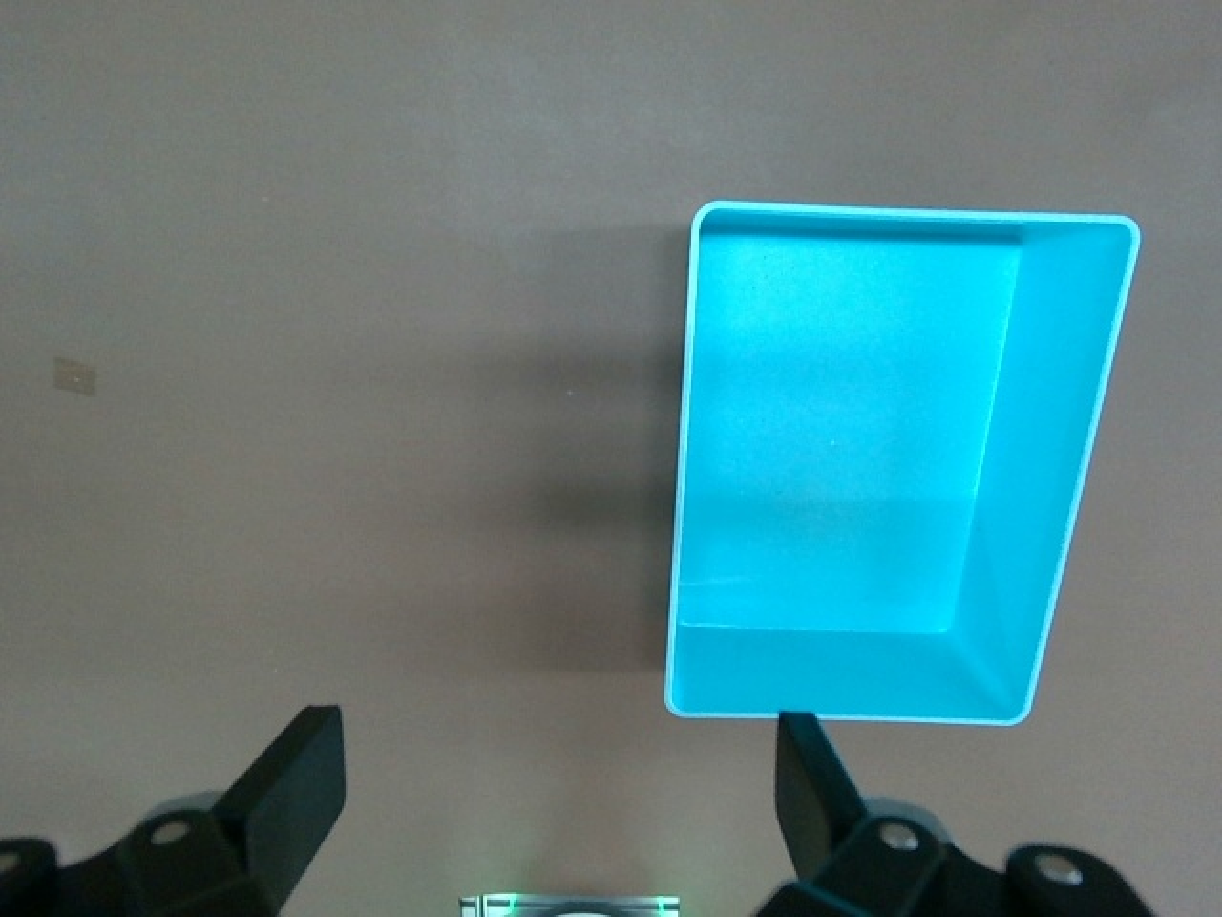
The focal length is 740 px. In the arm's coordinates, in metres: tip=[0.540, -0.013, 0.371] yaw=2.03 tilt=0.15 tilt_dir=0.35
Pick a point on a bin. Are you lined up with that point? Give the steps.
Bin: pixel (860, 461)
Where the gripper would land: (603, 406)
Offset right in the image: about 0.184 m
Offset up in the image: about -0.042 m
Image right, in the arm's axes = (cos(yaw), sin(yaw)) = (cos(2.03), sin(2.03)) = (-0.443, 0.896)
Image up, in the arm's axes = (-sin(yaw), cos(yaw)) = (-0.896, -0.443)
Move = offset right * image right + offset up * image up = 0.184 * (-0.443, 0.896) + (-0.042) * (-0.896, -0.443) = (-0.044, 0.183) m
Goal = tip + move = (0.540, -0.013) + (-0.044, 0.183) = (0.496, 0.170) m
Distance to move = sqrt((-0.044)^2 + 0.183^2) = 0.188 m
Lined up (within 0.02 m)? 0.188 >= 0.02, so no
